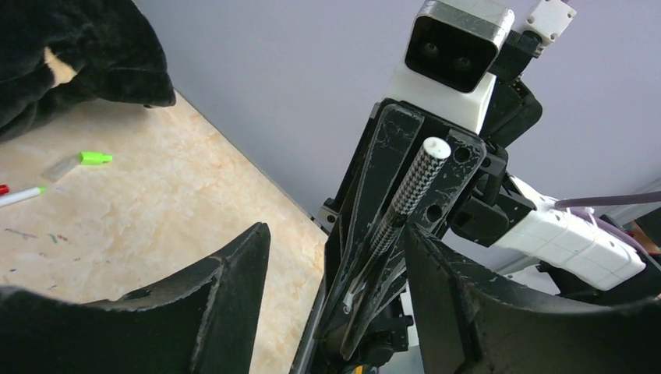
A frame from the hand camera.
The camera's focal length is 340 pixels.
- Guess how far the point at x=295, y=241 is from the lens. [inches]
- around 24.4 in
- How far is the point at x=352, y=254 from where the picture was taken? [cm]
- around 16.6 cm
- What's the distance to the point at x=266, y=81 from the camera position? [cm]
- around 67.3 cm
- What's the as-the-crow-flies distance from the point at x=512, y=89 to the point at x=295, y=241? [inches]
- around 18.4 in
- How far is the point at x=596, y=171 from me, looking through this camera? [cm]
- around 61.2 cm
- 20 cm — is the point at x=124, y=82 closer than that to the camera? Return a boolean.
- false
